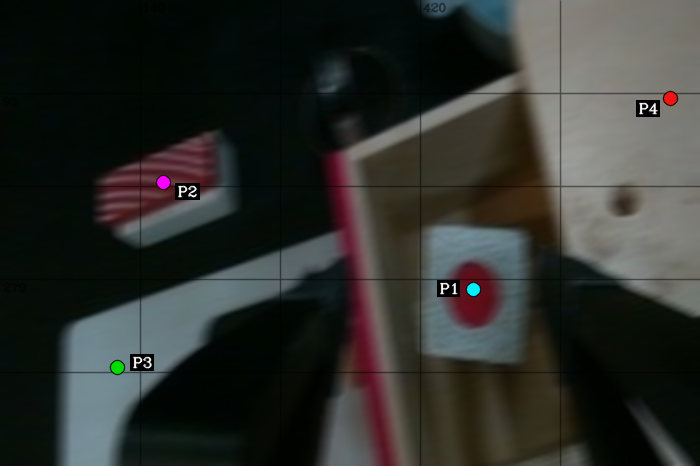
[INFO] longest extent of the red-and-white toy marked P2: 88 millimetres.
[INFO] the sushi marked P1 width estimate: 37 millimetres.
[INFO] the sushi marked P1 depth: 186 millimetres.
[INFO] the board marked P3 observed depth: 315 millimetres.
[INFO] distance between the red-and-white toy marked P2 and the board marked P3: 95 millimetres.
